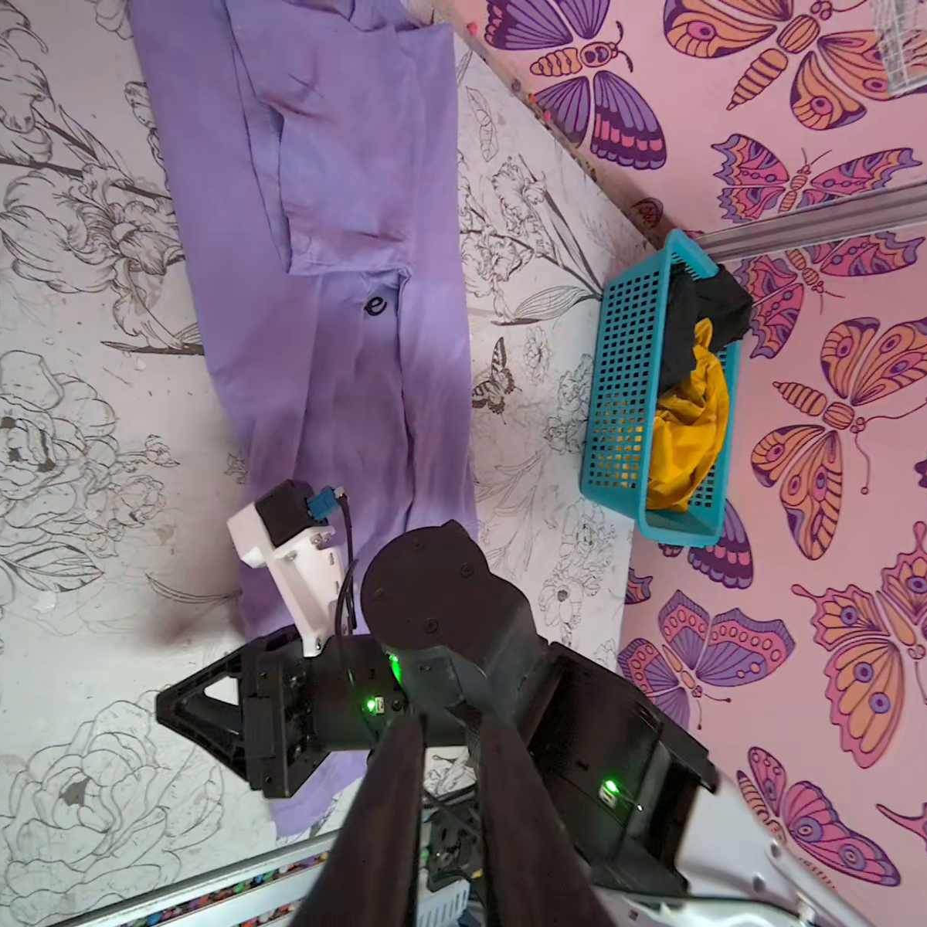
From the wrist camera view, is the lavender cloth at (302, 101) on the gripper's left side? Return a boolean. true
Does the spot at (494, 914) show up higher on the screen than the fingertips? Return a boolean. False.
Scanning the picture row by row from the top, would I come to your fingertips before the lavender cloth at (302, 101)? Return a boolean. False.
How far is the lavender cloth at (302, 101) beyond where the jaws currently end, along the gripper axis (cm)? Still 40.6 cm.
